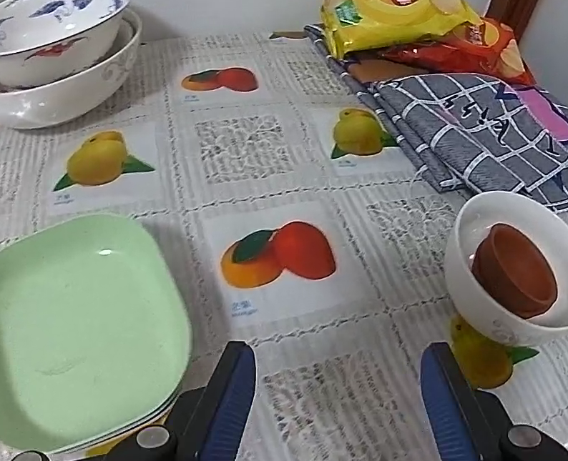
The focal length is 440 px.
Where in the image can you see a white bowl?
[524,310]

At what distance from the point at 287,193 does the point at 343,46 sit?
0.225 meters

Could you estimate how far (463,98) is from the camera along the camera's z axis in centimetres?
41.9

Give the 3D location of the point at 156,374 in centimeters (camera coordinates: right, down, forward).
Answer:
(-7.6, 8.3, 24.1)

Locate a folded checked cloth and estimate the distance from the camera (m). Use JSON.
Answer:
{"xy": [503, 131], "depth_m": 0.415}

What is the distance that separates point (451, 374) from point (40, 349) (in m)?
0.244

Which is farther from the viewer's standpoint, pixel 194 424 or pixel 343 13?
pixel 343 13

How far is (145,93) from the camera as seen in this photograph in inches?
16.93

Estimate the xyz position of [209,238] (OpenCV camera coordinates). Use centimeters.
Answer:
(-5.5, 0.6, 32.2)

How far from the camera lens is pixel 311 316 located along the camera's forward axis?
11.39 inches

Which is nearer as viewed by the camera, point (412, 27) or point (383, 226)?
point (383, 226)

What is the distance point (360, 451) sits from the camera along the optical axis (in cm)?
23.3

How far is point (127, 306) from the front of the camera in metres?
0.263

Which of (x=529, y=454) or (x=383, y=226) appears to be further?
(x=383, y=226)

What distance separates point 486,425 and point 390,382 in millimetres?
202

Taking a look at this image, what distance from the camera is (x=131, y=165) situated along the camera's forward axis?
0.358 metres

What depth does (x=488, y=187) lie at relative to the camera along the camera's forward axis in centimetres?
32.9

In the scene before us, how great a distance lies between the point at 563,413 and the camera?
0.253 meters

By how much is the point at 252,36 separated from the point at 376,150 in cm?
25.3
